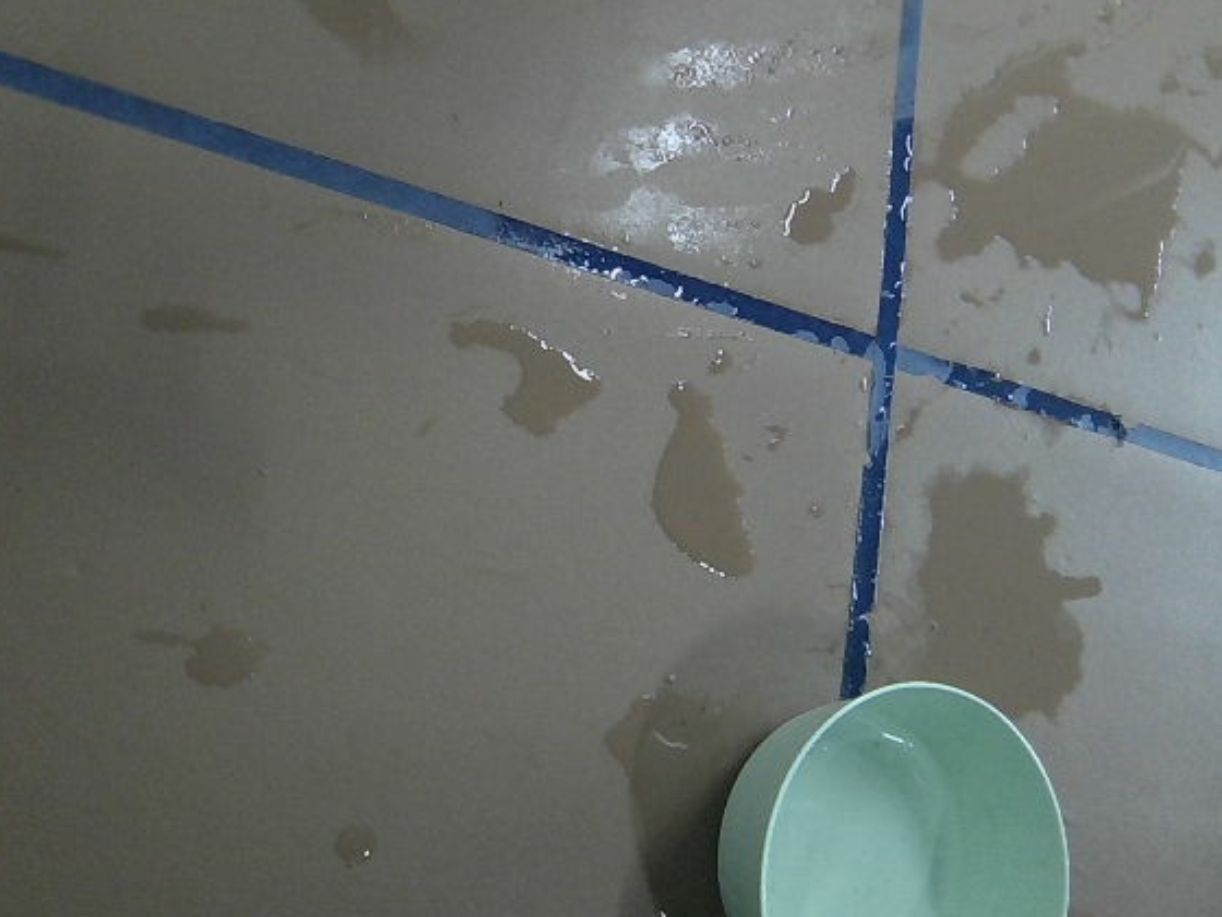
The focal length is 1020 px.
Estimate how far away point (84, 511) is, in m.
0.277
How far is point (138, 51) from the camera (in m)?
0.298
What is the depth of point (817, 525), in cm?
36.7
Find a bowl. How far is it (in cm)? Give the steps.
Pixel: (893, 828)
Edge pixels: (721, 834), (1063, 834)
Size in the image = 1063 - 721 = 342 px
True size ≈ 11.7 cm
Depth = focal length · true size / size in the image = 1020 · 11.7 / 342 = 34.9 cm
